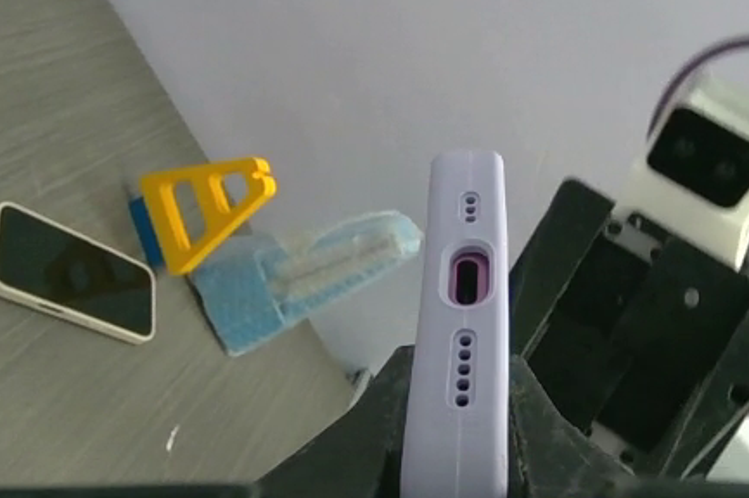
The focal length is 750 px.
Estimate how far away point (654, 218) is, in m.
0.295
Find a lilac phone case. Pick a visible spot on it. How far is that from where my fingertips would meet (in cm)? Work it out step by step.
Where the fingertips would meet: pixel (451, 355), depth ≈ 14.9 cm
Lilac phone case: pixel (454, 450), depth ≈ 8.8 cm
Ahead = object depth - fingertip depth = 8.8 - 14.9 = -6.1 cm
Right of the fingertips ≈ 0.2 cm
Down from the fingertips ≈ 0.4 cm
Distance = √(ahead² + right² + down²) = √((-6.1)² + 0.2² + 0.4²) = 6.1 cm
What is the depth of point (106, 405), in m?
0.585
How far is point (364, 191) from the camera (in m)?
0.870
